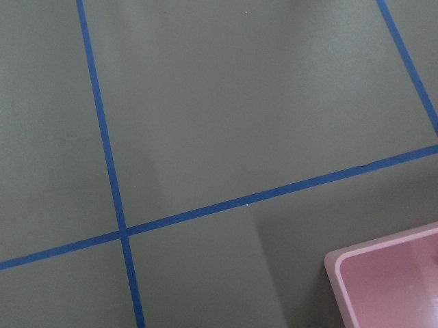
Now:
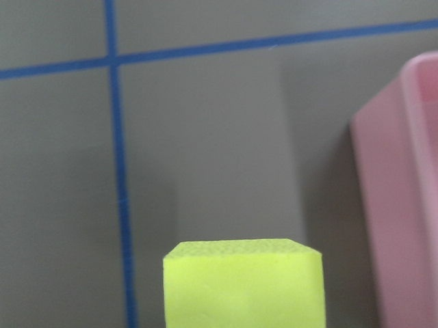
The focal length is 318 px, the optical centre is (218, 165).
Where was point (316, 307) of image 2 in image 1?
out of view
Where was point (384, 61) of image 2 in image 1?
[344, 202]
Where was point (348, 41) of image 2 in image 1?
[310, 189]
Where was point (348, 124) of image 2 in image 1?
[320, 263]
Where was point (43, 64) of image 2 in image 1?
[72, 244]
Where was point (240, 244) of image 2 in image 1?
out of view
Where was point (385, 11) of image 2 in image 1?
[339, 157]
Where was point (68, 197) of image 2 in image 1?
out of view
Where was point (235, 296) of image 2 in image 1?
out of view
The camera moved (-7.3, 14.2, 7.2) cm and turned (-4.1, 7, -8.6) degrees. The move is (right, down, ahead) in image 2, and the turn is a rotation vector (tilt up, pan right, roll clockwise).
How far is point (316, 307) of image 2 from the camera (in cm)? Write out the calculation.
In image 1: out of view, so can't triangulate
Depth: about 12.0 cm
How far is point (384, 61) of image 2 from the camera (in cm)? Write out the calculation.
In image 1: (344, 202)
Lens distortion: small
With the camera's turn undone = (344, 202) rotated by (4.1, -7, 8.6) degrees = (295, 193)
Disparity in y = 193 - 61 = 132 px
Pixels from centre = 193 - 165 = 28 px
Depth = (focal length * move down - pixels from centre * move ahead) / disparity = (318 * 14.2 - 28 * 7.2) / 132 = (4515.6 - 201.6) / 132 = 4314 / 132 = 32.7 cm
